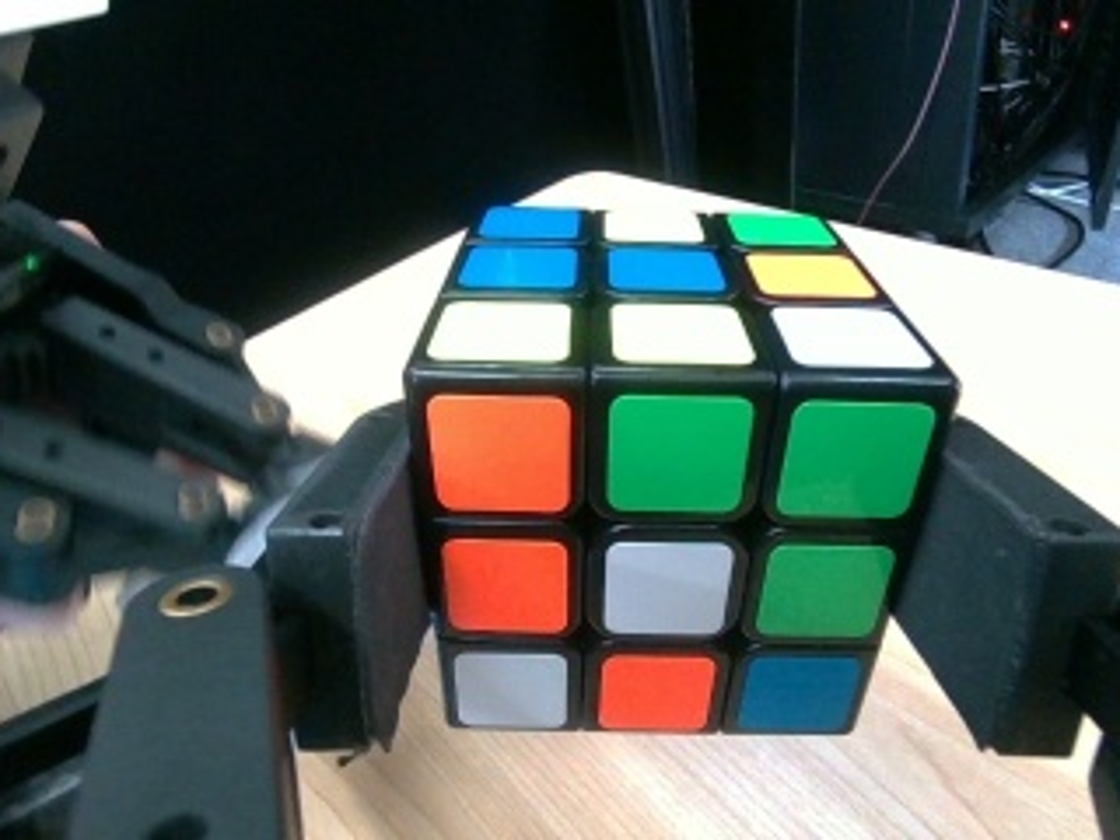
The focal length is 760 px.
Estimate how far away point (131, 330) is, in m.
0.150
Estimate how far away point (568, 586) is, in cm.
8.8
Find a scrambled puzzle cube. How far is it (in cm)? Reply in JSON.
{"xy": [680, 393], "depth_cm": 7.6}
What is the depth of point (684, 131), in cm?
138.9
